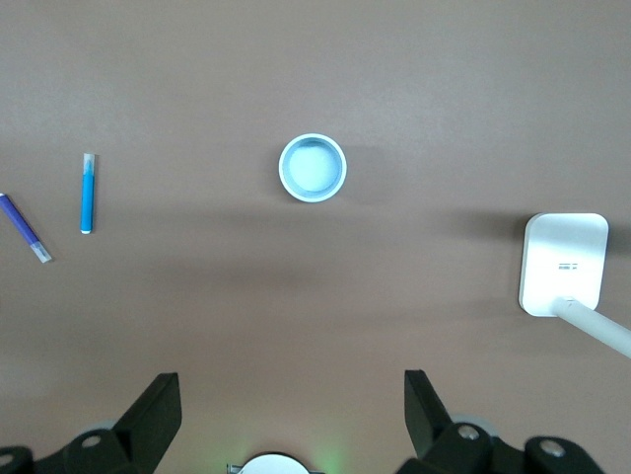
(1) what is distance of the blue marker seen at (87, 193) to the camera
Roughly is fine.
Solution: Approximately 62 cm
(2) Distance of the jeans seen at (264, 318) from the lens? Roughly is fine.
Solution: Jeans not found
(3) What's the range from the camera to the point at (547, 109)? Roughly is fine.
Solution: Approximately 56 cm
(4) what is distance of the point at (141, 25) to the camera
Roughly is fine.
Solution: Approximately 57 cm
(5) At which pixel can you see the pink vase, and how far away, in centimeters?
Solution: No pink vase in view
